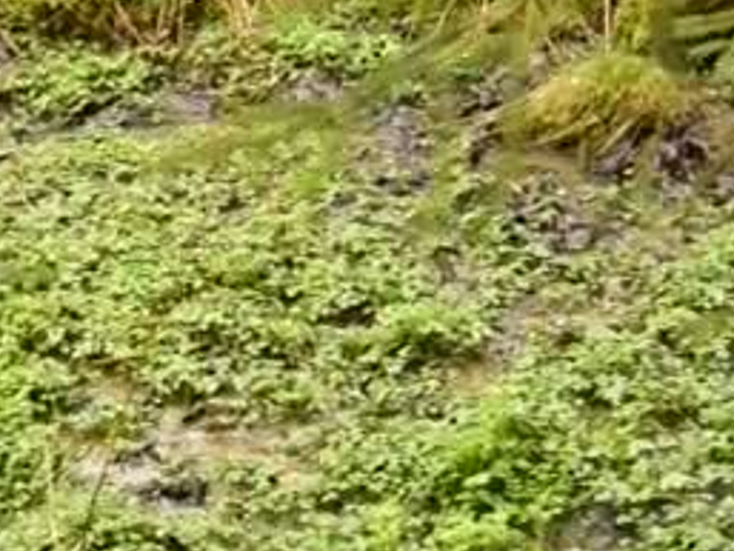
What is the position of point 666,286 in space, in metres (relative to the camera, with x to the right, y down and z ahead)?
(0.71, 0.03, 4.76)

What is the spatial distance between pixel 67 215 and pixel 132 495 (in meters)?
1.28

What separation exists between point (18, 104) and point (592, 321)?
214cm

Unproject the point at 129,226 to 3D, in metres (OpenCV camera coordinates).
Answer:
(-0.62, -0.13, 5.14)

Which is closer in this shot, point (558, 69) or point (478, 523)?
point (478, 523)

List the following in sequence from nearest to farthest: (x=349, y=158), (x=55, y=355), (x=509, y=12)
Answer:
1. (x=509, y=12)
2. (x=55, y=355)
3. (x=349, y=158)

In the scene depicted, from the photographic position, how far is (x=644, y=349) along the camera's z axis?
177 inches

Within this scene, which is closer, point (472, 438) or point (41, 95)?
point (472, 438)

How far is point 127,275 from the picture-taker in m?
4.88

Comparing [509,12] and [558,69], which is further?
[558,69]

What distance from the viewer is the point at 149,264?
194 inches

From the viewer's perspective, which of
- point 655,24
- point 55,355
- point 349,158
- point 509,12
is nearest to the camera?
point 509,12

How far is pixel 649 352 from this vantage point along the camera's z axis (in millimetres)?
4495

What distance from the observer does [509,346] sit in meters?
4.60

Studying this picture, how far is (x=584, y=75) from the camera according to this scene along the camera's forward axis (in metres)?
4.93

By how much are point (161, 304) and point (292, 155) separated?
0.60 meters

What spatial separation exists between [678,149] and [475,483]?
5.50ft

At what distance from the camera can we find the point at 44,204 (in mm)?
5286

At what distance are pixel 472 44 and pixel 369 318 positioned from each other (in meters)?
1.84

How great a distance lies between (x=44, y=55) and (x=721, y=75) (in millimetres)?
3484

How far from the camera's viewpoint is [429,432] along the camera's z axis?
421cm

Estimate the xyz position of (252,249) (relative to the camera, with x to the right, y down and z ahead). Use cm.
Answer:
(-29, -7, 499)

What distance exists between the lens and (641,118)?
5.34 metres
